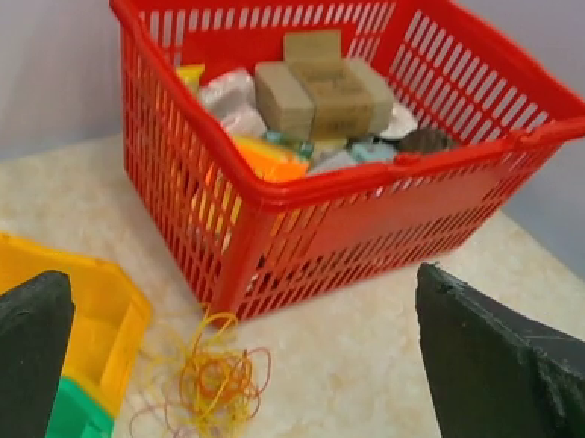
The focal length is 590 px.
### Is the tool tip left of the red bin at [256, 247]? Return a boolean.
True

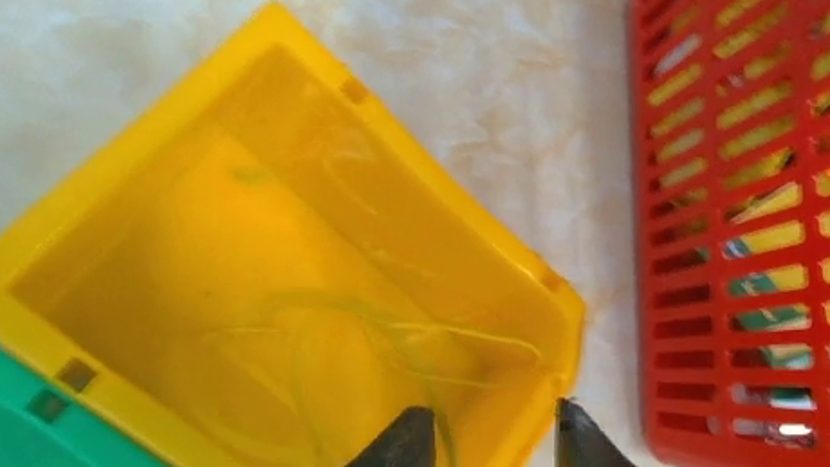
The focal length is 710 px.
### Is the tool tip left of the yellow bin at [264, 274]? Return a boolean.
False

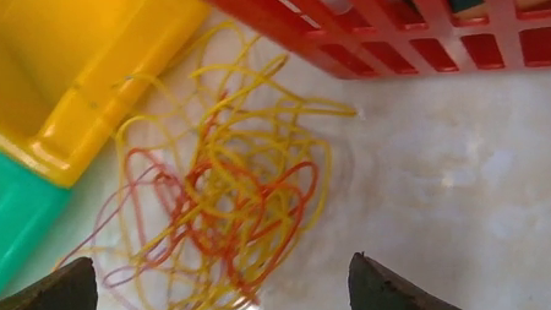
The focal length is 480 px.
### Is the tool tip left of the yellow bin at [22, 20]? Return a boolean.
False

